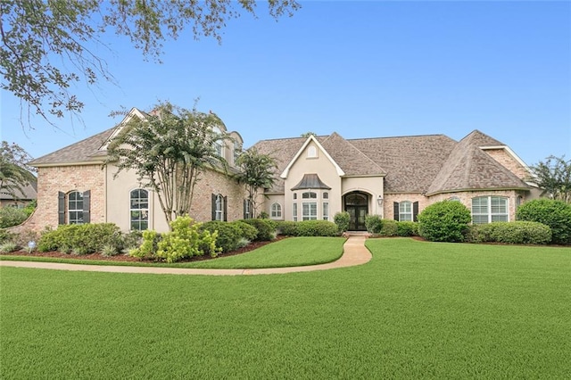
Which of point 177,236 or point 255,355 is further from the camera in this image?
point 177,236

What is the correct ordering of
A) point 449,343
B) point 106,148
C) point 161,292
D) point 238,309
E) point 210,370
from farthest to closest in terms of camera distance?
point 106,148 > point 161,292 > point 238,309 > point 449,343 > point 210,370

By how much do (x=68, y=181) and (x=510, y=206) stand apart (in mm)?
24383

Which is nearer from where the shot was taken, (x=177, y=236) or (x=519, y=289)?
(x=519, y=289)

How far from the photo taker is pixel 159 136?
12.5 meters

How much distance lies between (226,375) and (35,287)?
6423 millimetres

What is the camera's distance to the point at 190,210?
15023 mm

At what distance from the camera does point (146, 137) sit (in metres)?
12.3

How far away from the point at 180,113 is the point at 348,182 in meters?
14.1

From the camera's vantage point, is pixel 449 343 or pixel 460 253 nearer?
pixel 449 343

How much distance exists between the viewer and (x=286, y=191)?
23.6 meters

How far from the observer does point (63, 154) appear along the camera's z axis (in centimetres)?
1609

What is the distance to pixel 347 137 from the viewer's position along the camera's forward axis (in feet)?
96.3

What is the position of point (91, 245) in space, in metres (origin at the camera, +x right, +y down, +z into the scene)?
(-8.02, 2.30, 12.76)

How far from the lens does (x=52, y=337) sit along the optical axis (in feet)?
14.3

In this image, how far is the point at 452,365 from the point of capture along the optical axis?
3.57 metres

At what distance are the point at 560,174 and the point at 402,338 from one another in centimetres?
2155

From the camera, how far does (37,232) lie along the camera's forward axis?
1521 centimetres

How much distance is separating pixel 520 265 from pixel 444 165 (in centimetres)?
1574

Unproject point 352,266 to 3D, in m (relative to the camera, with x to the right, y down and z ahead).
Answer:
(2.19, 2.48, 10.02)

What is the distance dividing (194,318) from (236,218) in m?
15.3

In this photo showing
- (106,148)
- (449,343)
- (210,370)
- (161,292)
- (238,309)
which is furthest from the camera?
(106,148)

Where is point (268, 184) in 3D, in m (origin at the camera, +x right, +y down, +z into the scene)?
(-1.12, -0.37, 19.83)
